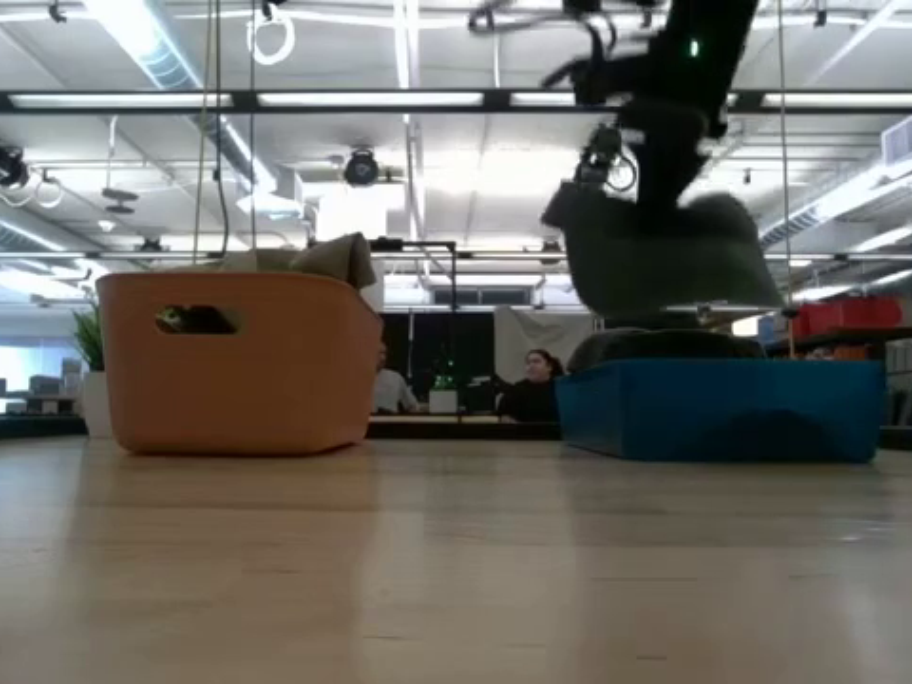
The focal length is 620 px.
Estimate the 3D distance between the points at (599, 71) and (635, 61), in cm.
2.8
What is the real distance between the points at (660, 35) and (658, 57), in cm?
1.5
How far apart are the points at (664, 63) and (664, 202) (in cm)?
9.8
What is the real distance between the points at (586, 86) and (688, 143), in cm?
11.5
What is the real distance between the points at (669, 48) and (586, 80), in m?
0.059
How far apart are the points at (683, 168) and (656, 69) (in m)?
0.072
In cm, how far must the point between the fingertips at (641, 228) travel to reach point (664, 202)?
3.1
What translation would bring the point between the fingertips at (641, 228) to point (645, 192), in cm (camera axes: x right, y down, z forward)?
-0.5, -2.4, -2.1
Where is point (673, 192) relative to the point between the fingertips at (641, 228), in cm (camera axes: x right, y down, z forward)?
1.3, -2.1, -3.2
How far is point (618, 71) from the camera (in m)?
0.439
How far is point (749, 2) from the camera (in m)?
0.412
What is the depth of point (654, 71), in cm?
43.9
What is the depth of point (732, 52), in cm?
42.4
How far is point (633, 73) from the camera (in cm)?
44.6
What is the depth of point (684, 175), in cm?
45.7
